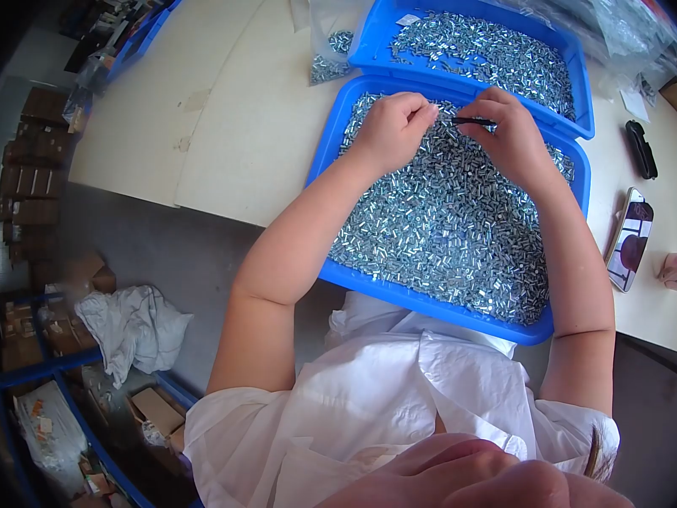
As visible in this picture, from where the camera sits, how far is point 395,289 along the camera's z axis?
0.33 meters

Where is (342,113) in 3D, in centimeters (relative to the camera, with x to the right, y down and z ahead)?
(0.4, -19.9, 33.3)

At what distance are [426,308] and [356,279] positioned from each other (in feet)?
0.32

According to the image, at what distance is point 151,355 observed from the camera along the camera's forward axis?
1.34 meters

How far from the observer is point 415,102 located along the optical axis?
229mm

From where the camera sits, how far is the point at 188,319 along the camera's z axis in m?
1.48

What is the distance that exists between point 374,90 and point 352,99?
1.36 inches

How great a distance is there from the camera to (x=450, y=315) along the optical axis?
0.991 feet

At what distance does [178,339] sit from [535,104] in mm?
1986

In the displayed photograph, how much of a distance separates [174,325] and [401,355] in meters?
1.71

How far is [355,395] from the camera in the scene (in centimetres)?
20.6

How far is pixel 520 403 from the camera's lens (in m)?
0.15

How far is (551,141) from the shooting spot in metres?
0.25

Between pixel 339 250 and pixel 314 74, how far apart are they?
297 millimetres

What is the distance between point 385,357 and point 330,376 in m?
0.07

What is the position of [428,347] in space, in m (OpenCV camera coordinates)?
(0.100, 0.105, 0.267)

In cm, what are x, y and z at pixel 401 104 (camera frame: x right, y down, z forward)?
(6.1, -15.1, 22.5)

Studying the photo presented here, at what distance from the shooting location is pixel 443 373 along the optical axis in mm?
228
